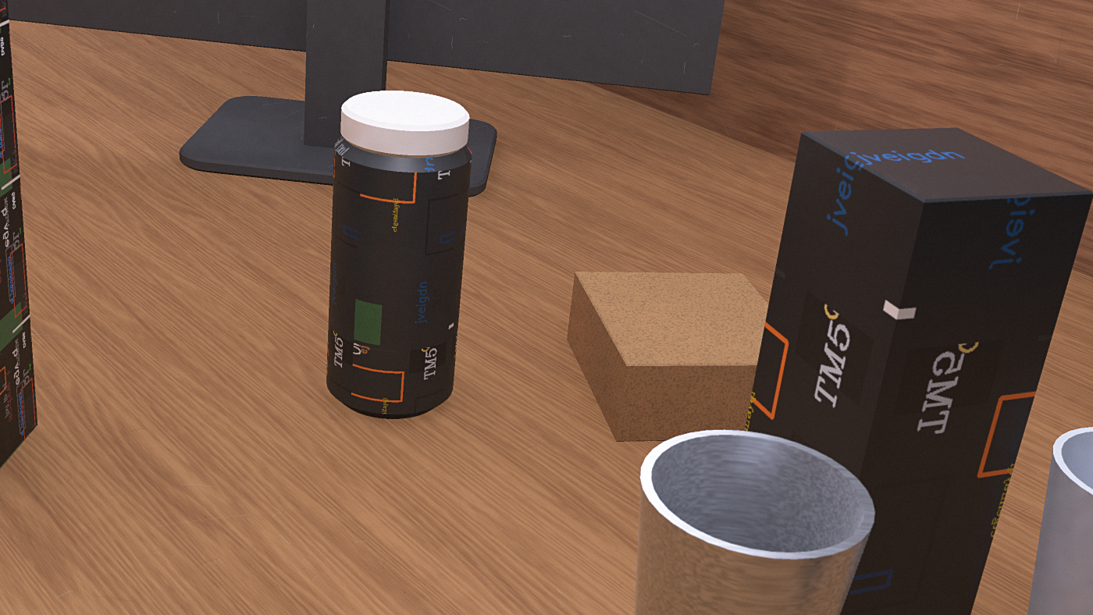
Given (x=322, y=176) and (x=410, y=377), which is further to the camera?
(x=322, y=176)

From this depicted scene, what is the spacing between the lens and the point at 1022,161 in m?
0.437

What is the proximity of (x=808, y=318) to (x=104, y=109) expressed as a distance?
28.80 inches

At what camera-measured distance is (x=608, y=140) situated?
107.6 cm

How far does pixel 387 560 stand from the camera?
1.701ft

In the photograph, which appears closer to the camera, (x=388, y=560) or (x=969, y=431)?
(x=969, y=431)

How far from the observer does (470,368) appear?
677 mm

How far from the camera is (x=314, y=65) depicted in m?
0.927

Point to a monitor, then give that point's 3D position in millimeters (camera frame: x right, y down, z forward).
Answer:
(402,34), at (-105, -199, 942)

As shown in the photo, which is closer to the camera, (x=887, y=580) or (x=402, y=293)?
(x=887, y=580)

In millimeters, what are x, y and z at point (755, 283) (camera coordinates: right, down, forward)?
(133, -15, 823)

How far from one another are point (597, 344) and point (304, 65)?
639 mm

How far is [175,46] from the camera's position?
1.208m

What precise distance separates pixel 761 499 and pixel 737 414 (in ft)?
0.705

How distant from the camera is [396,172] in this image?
22.16 inches

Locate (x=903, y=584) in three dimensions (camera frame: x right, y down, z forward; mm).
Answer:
(127, 99, 461)

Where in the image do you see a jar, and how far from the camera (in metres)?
(396, 252), 0.578 metres

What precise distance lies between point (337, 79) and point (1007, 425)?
0.611 m

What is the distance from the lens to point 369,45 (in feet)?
3.017
